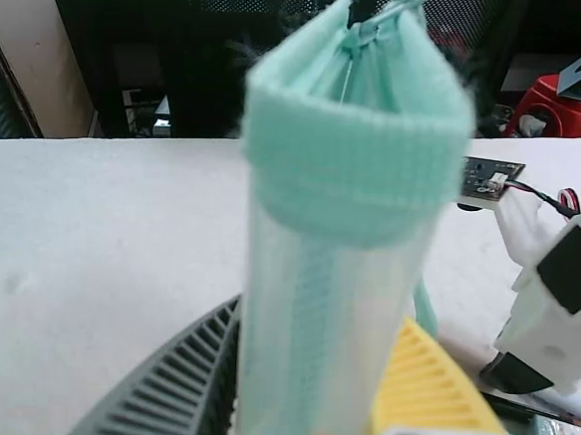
In the comparison between point column 540, row 40 and point column 16, row 225, the closer to the camera is point column 16, row 225.
Looking at point column 227, row 271 and point column 145, row 76, the camera sits closer to point column 227, row 271.
The picture puts point column 189, row 89 at a depth of 59.7cm.
Comparing how far point column 32, row 32 and point column 240, row 221 are from the camera, the nearer is point column 240, row 221.
Between point column 240, row 221 and point column 227, row 271, the distance is 5.8cm.
